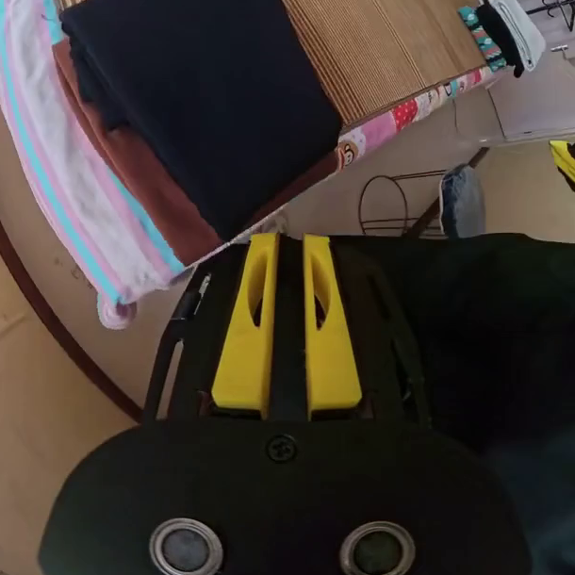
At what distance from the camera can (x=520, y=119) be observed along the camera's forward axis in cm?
171.2

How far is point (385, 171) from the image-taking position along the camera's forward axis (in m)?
1.302

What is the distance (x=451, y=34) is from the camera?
55.0 cm

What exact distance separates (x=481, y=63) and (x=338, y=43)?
866mm

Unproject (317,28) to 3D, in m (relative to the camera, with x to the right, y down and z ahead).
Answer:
(0.058, -0.519, 0.368)

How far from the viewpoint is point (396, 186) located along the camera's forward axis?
1.369 m

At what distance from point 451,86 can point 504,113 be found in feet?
8.250

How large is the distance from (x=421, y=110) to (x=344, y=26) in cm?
28.6

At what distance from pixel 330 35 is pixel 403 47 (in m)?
0.253

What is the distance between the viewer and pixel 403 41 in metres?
0.459

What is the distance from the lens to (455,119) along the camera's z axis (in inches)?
60.54

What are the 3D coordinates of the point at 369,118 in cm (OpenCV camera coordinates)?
(17.3, -34.6, 45.9)

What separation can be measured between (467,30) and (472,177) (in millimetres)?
687

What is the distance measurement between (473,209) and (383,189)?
56.2 centimetres

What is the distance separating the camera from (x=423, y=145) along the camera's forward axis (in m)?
1.407

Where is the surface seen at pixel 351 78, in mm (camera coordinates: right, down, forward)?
(130, -421, 420)

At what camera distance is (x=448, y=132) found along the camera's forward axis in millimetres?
1517

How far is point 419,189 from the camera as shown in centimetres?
147.2
